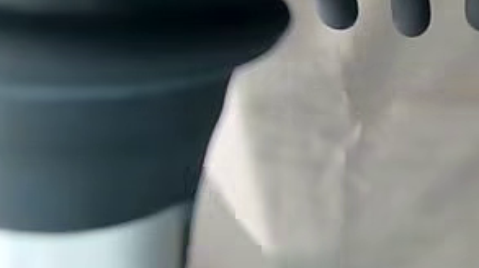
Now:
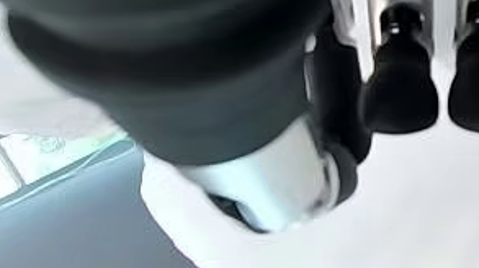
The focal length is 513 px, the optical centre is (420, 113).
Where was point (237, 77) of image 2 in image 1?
on the gripper
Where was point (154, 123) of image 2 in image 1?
on the gripper
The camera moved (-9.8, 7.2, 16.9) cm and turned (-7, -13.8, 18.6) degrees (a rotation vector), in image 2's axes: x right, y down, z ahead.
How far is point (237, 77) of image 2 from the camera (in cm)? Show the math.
Same point in image 1: it moves with the camera, so can't triangulate
Estimated depth: about 6.4 cm
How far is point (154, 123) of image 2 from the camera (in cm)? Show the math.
Same point in image 1: it moves with the camera, so can't triangulate
Estimated depth: about 6.7 cm
